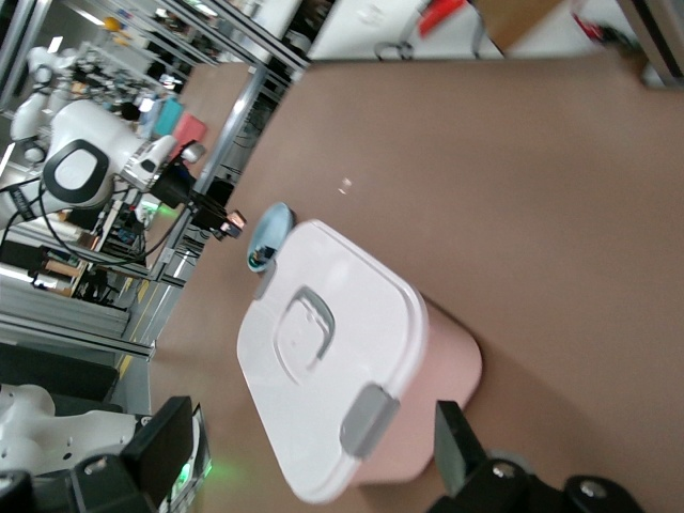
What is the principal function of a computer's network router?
Forwarding data between networks
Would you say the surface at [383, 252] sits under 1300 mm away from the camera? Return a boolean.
true
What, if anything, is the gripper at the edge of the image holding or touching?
Nothing visible
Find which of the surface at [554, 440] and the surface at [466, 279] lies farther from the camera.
surface at [466, 279]
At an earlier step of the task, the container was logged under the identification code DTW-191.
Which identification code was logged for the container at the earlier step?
The container was logged under the code DTW-191.
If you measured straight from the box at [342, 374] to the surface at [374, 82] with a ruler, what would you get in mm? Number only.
739
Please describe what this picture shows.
A lidded storage container rests on a brown tabletop beside a small blue round object, with a white robot arm and metal framing in the background.
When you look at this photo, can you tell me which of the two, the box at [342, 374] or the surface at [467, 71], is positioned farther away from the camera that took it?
surface at [467, 71]
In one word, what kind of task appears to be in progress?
Manipulation
